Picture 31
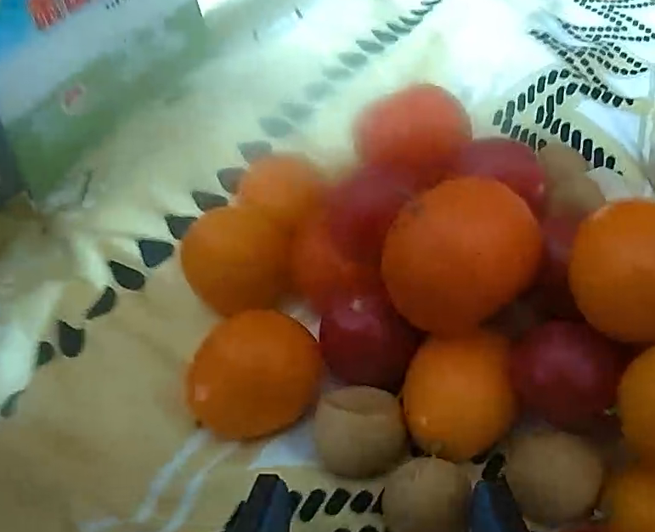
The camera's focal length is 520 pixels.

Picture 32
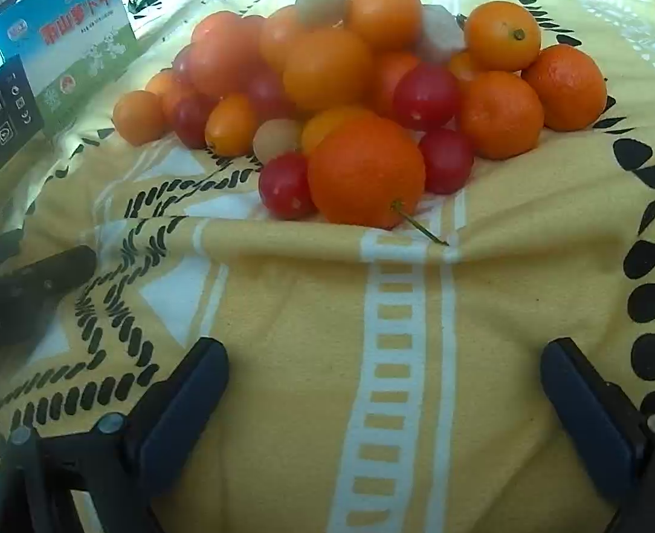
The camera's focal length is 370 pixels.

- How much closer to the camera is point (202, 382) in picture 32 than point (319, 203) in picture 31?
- 10.1 cm
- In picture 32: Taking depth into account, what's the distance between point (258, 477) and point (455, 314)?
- roughly 6.5 cm
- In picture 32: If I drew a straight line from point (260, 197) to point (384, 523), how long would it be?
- roughly 12.7 cm
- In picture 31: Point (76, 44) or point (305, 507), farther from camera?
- point (76, 44)
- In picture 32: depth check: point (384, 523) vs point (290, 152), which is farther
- point (290, 152)
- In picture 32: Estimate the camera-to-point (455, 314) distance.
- roughly 9.3 cm
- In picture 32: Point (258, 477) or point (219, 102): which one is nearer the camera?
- point (258, 477)
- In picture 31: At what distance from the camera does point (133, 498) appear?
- roughly 12.9 cm
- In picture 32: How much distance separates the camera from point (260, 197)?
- roughly 15.2 cm
